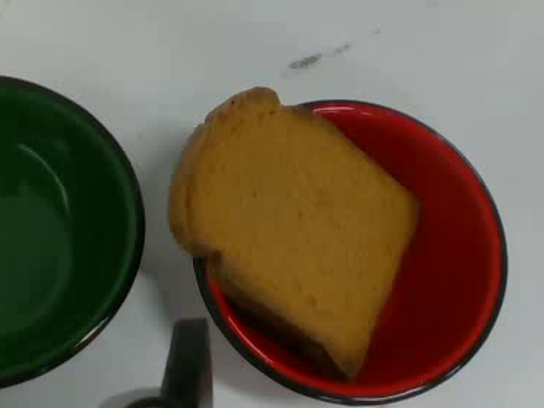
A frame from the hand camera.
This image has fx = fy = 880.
Find the distance between pixel (437, 127) and the camera. Measure in metres. No need to be exact. Number only. 0.48
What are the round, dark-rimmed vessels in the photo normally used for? Holding or serving food
Hey, which is nearer the camera, the red bowl at (451, 284) or pixel (233, 63)? red bowl at (451, 284)
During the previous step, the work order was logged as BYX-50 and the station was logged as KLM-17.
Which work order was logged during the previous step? The work order logged during the previous step was BYX-50.
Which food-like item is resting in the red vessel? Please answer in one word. Bread
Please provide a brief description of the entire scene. Two round bowls with dark rims, one red and one green, stand on a white surface that has a dark smudge. An item resembling a slice of bread rests in the red bowl and extends over its rim, while the green bowl is only partly in view at the left. A dark part, apparently belonging to the gripper, is visible at the lower edge.
